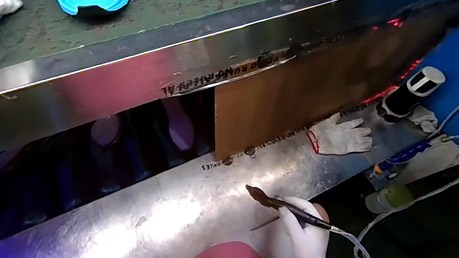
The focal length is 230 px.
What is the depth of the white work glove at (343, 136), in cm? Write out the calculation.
Edge pixels: (308, 138), (370, 129)
Actual size across the line of sight ≈ 19.4 cm
Apparent size = √((370 − 308)² + (138 − 129)²) = 63 px
Distance = focal length × actual size ÷ apparent size = 230 × 19.4 ÷ 63 = 70.8 cm
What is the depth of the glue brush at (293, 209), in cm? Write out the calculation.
Edge pixels: (245, 187), (331, 229)
Actual size across the line of sight ≈ 16.3 cm
Apparent size = √((331 − 245)² + (229 − 187)²) = 96 px
Distance = focal length × actual size ÷ apparent size = 230 × 16.3 ÷ 96 = 39.1 cm
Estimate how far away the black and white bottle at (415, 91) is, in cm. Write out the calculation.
Edge pixels: (381, 118), (440, 70)
Actual size across the line of sight ≈ 22.4 cm
Apparent size = √((440 − 381)² + (118 − 70)²) = 76 px
Distance = focal length × actual size ÷ apparent size = 230 × 22.4 ÷ 76 = 67.8 cm
